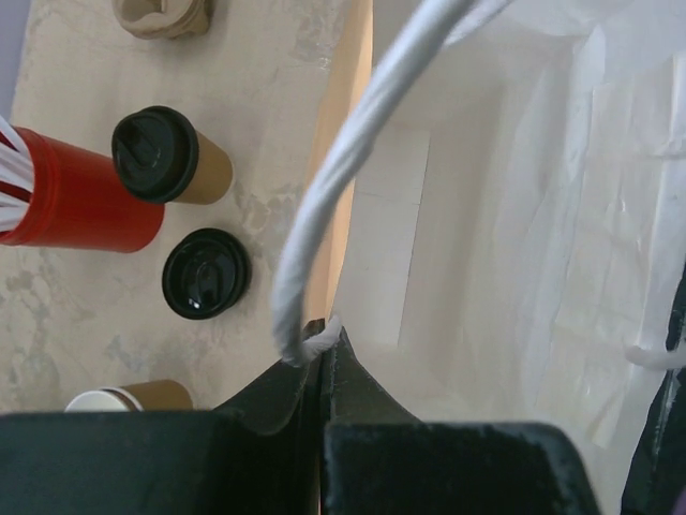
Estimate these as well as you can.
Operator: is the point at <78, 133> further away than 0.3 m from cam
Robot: yes
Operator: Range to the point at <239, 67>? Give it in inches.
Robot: Estimated at 18.4 in.
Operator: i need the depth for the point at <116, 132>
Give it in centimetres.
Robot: Approximately 37.3 cm.
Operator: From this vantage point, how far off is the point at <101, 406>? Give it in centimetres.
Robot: 37.2 cm from the camera.
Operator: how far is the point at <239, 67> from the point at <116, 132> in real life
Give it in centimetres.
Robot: I get 16.4 cm.
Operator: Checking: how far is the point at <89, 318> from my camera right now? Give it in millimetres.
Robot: 511 mm, roughly.
